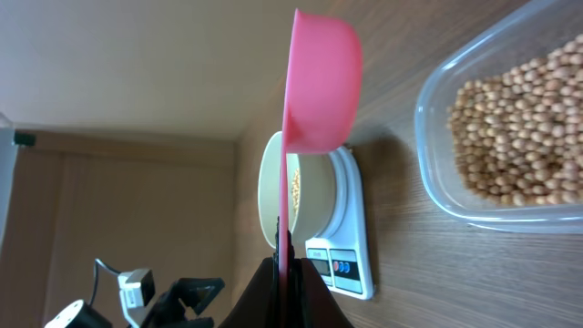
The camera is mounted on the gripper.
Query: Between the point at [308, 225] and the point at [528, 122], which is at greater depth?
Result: The point at [308, 225]
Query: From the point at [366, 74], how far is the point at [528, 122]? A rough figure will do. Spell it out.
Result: Twenty-six centimetres
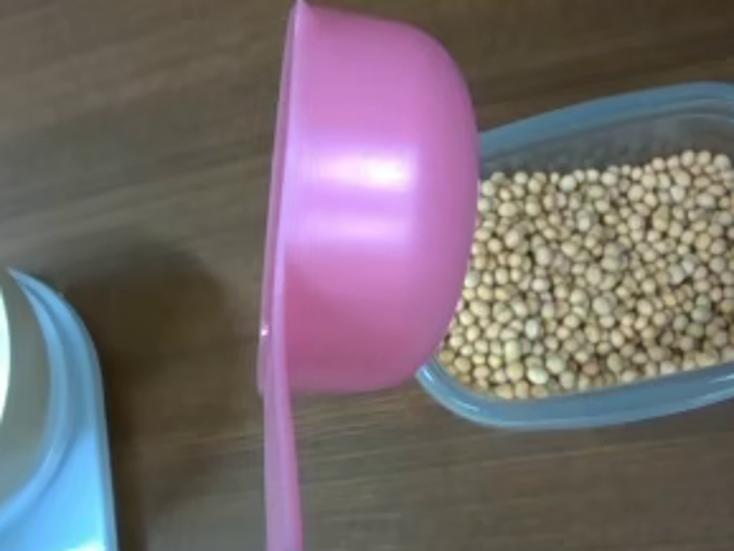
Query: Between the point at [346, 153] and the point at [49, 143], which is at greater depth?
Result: The point at [49, 143]
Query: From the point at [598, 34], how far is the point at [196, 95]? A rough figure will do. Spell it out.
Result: Twenty-one centimetres
